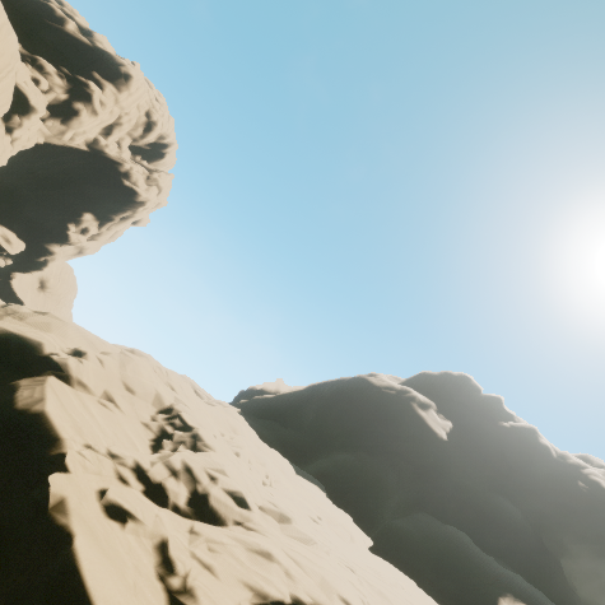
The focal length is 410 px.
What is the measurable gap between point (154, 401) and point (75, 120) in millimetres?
45475

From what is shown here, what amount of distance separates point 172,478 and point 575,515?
48950mm

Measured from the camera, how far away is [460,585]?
103 feet

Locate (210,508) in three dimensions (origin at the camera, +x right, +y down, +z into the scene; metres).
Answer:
(-2.87, 6.49, 12.34)

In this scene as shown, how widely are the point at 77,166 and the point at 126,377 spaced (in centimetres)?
4988

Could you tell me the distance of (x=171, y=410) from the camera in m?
17.2

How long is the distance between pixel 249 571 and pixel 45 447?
6.40 metres

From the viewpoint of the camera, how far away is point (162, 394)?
57.7ft

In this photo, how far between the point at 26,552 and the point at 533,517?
167 ft

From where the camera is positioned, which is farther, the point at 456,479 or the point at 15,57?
the point at 456,479

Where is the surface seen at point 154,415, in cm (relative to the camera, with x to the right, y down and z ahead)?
(-604, 469, 1632)

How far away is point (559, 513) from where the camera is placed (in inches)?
1718

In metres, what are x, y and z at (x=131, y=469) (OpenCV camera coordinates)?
(-5.10, 5.02, 11.82)

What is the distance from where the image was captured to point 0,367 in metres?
13.4

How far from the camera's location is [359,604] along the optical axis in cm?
1103

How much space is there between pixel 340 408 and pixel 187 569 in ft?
128

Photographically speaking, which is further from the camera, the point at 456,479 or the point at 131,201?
the point at 131,201

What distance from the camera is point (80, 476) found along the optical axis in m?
10.2

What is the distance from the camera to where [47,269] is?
65.7 meters

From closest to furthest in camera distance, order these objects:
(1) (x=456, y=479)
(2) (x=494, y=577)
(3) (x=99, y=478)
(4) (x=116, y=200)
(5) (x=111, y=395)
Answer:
(3) (x=99, y=478) → (5) (x=111, y=395) → (2) (x=494, y=577) → (1) (x=456, y=479) → (4) (x=116, y=200)

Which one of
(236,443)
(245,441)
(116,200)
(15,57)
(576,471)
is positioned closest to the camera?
(236,443)

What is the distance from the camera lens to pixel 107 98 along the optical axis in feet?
167
